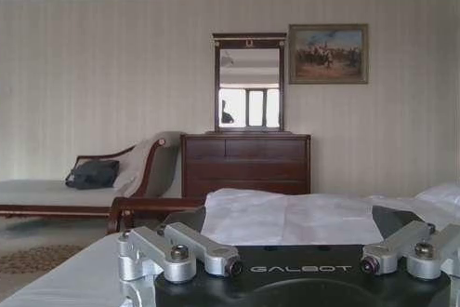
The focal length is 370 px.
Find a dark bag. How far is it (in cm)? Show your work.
Pixel: (93, 173)
Opposite edges: (69, 174), (117, 174)
Size in pixels = 117 - 69 = 48 px
Physical size: about 43.4 cm
Depth = focal length * physical size / size in pixels = 370 * 43.4 / 48 = 334.5 cm
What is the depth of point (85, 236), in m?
3.057
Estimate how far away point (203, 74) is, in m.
3.739
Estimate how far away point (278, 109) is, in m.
3.693
